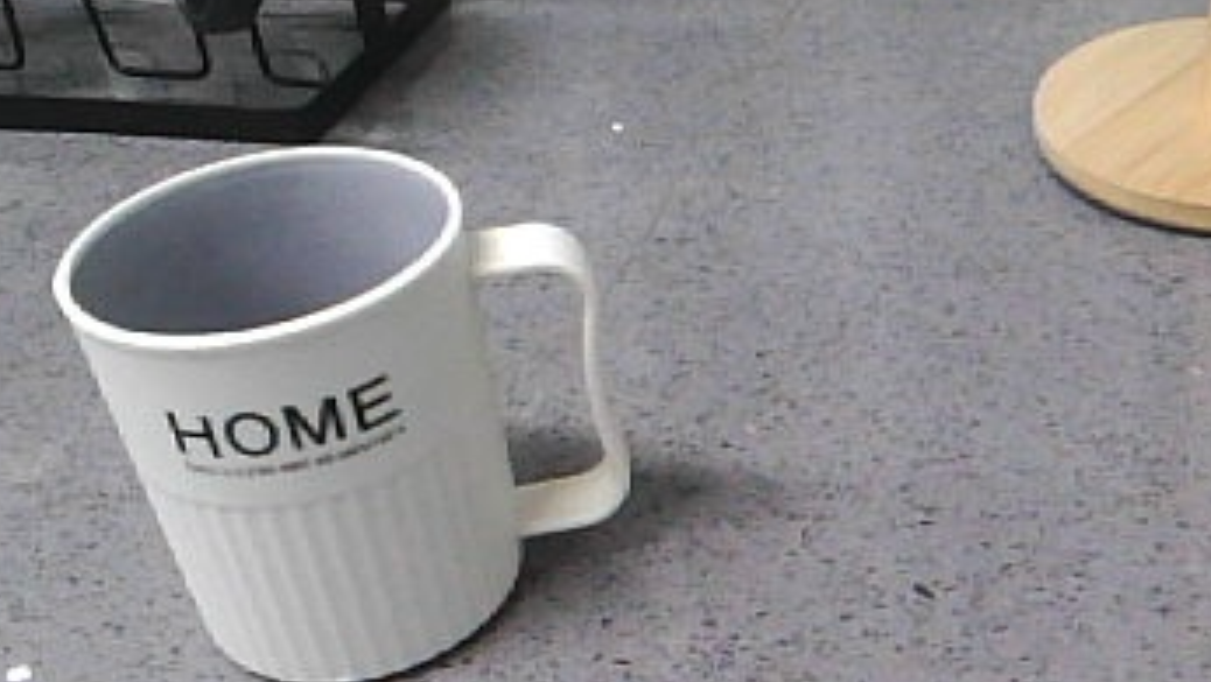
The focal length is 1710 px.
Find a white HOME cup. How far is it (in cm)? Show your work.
Location: (288, 533)
Endpoints: (264, 154), (480, 625)
Span in the image = sqrt((480 - 264)^2 + (625 - 154)^2) = 518 px
True span: about 11.5 cm
Depth = focal length * true span / span in the image = 1710 * 11.5 / 518 = 38.0 cm
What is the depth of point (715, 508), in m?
0.428
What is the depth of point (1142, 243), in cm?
51.4
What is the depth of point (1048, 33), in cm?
63.9
